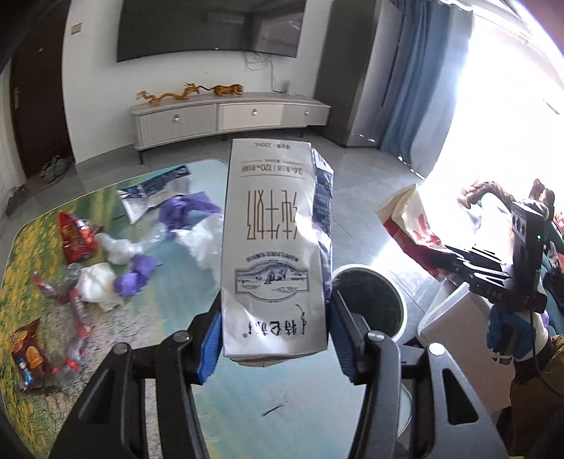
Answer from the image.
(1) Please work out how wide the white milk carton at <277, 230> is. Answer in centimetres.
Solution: About 5.6 centimetres.
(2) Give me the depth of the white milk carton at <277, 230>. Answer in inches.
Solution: Approximately 4.3 inches.
